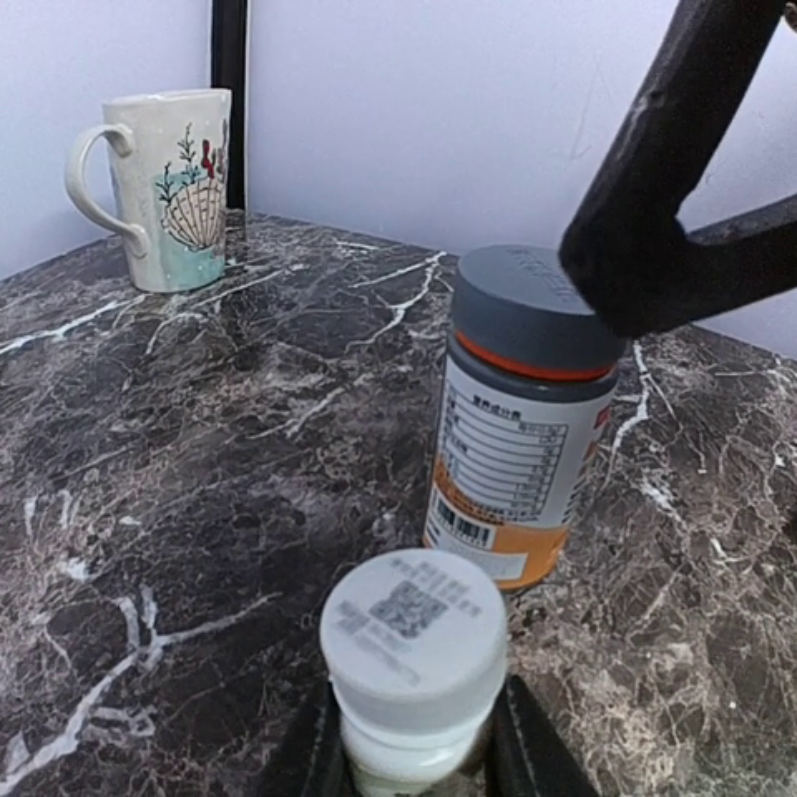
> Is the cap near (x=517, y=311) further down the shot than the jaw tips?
no
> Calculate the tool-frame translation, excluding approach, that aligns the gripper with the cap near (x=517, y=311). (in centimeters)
2.4 to the right, 5.2 up
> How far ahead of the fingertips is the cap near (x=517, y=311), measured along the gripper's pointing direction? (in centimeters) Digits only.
7.0
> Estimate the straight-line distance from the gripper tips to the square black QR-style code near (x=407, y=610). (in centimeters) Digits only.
3.2
